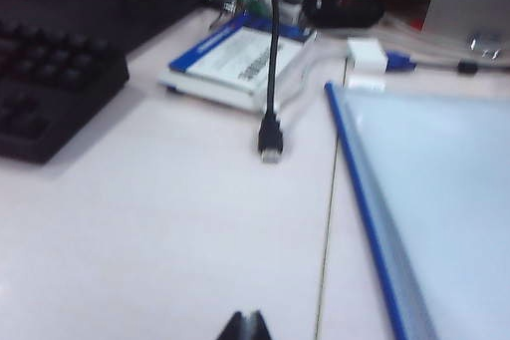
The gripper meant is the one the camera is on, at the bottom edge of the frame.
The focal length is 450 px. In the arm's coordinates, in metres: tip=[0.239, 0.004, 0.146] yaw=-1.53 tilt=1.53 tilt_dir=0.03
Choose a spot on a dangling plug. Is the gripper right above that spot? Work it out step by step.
Dangling plug: pixel (270, 147)
Where the gripper would land: below the image
Offset right in the image ≈ 0.003 m
Offset up in the image ≈ 0.244 m
Image right, in the arm's axes = (cos(yaw), sin(yaw)) = (cos(-1.53), sin(-1.53)) = (0.041, -0.999)
Image up, in the arm's axes = (-sin(yaw), cos(yaw)) = (0.999, 0.041)
Move = offset right × image right + offset up × image up = 0.003 × (0.041, -0.999) + 0.244 × (0.999, 0.041) = (0.244, 0.007) m
New position = tip + move = (0.239, 0.004) + (0.244, 0.007) = (0.483, 0.011) m
Length of the move = √(0.244² + 0.007²) = 0.244 m
Lined up (within 0.02 m)? 0.244 ≥ 0.02, so no
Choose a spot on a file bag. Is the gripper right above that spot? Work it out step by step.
File bag: pixel (483, 215)
Where the gripper would land: below the image
Offset right in the image ≈ 0.166 m
Offset up in the image ≈ 0.203 m
Image right, in the arm's axes = (cos(yaw), sin(yaw)) = (cos(-1.53), sin(-1.53)) = (0.041, -0.999)
Image up, in the arm's axes = (-sin(yaw), cos(yaw)) = (0.999, 0.041)
Move = offset right × image right + offset up × image up = 0.166 × (0.041, -0.999) + 0.203 × (0.999, 0.041) = (0.210, -0.158) m
New position = tip + move = (0.239, 0.004) + (0.210, -0.158) = (0.449, -0.154) m
Length of the move = √(0.210² + (-0.158)²) = 0.263 m
Lined up (within 0.02 m)? 0.263 ≥ 0.02, so no
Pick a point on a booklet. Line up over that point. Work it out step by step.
Booklet: pixel (238, 61)
Where the gripper would land: below the image
Offset right in the image ≈ -0.036 m
Offset up in the image ≈ 0.361 m
Image right, in the arm's axes = (cos(yaw), sin(yaw)) = (cos(-1.53), sin(-1.53)) = (0.041, -0.999)
Image up, in the arm's axes = (-sin(yaw), cos(yaw)) = (0.999, 0.041)
Move = offset right × image right + offset up × image up = -0.036 × (0.041, -0.999) + 0.361 × (0.999, 0.041) = (0.359, 0.051) m
New position = tip + move = (0.239, 0.004) + (0.359, 0.051) = (0.598, 0.055) m
Length of the move = √(0.359² + 0.051²) = 0.363 m
Lined up already (within 0.02 m)? 0.363 ≥ 0.02, so no
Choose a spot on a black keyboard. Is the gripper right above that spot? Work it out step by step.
Black keyboard: pixel (33, 86)
Where the gripper would land: below the image
Offset right in the image ≈ -0.182 m
Offset up in the image ≈ 0.258 m
Image right, in the arm's axes = (cos(yaw), sin(yaw)) = (cos(-1.53), sin(-1.53)) = (0.041, -0.999)
Image up, in the arm's axes = (-sin(yaw), cos(yaw)) = (0.999, 0.041)
Move = offset right × image right + offset up × image up = -0.182 × (0.041, -0.999) + 0.258 × (0.999, 0.041) = (0.250, 0.192) m
New position = tip + move = (0.239, 0.004) + (0.250, 0.192) = (0.489, 0.196) m
Length of the move = √(0.250² + 0.192²) = 0.315 m
Lined up (within 0.02 m)? 0.315 ≥ 0.02, so no
